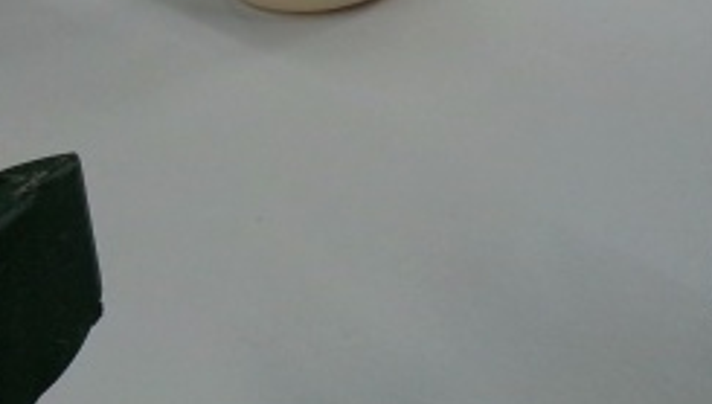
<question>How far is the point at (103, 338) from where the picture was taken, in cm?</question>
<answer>17.1</answer>
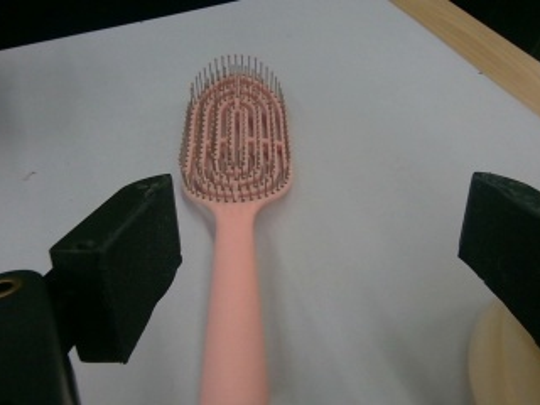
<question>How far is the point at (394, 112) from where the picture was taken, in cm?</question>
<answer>28.9</answer>
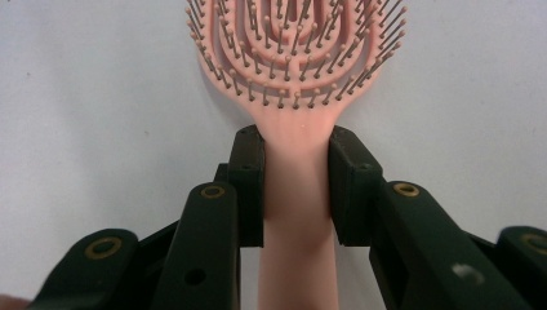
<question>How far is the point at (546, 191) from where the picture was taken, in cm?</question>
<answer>11.1</answer>
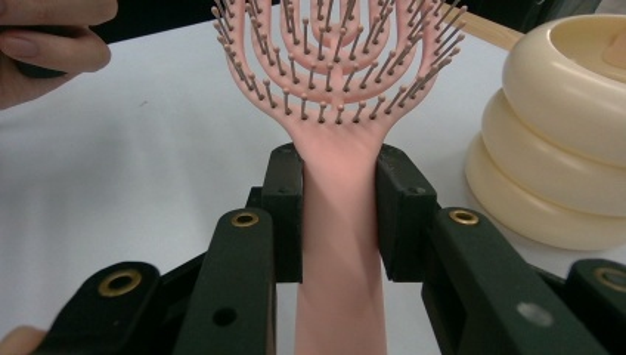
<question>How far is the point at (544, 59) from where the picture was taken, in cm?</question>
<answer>14.9</answer>
